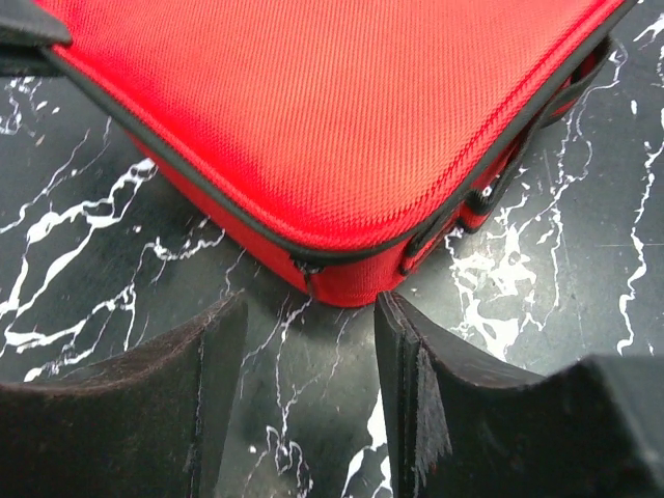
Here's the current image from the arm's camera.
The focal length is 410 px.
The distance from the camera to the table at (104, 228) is 0.234 metres.
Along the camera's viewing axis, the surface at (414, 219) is 0.124 metres out.
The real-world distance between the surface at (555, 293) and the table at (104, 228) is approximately 0.252 metres.
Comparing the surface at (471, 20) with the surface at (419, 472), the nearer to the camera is the surface at (419, 472).
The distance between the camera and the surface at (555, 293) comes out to 0.212 metres.
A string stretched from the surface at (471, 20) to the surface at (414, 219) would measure 0.082 metres.
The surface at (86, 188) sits 0.244 metres from the camera.
